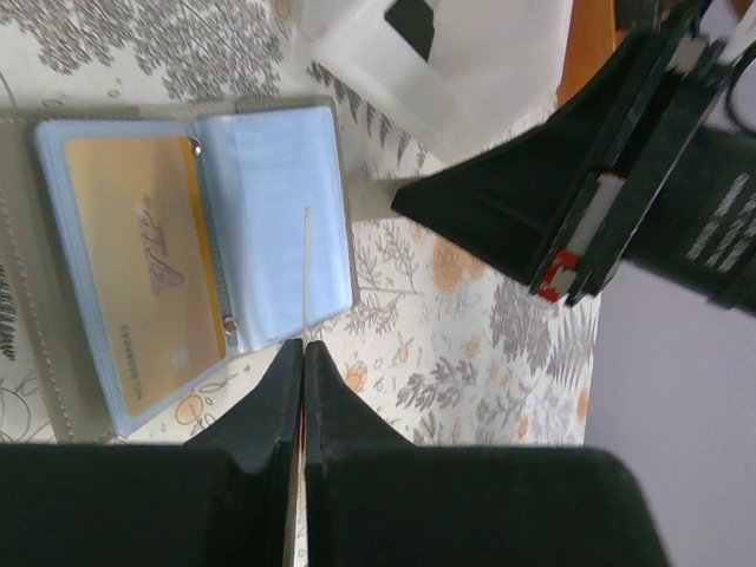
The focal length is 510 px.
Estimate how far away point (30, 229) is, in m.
0.139
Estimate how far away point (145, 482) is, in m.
0.032
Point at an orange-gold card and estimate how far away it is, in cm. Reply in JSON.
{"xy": [145, 229], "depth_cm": 16.4}
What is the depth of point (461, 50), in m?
0.292
